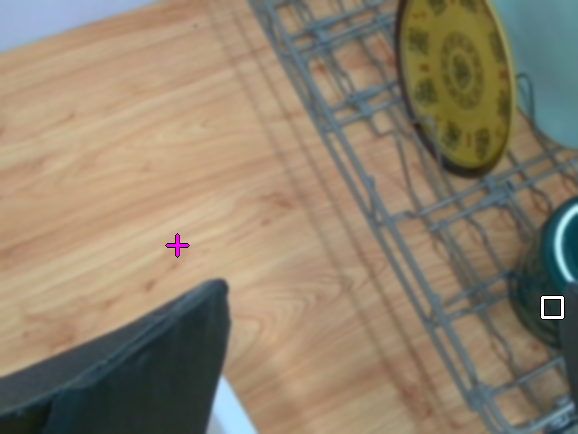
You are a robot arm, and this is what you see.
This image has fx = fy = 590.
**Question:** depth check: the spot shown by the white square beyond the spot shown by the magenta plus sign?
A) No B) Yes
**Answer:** A

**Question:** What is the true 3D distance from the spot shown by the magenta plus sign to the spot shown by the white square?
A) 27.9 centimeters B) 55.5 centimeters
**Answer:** A

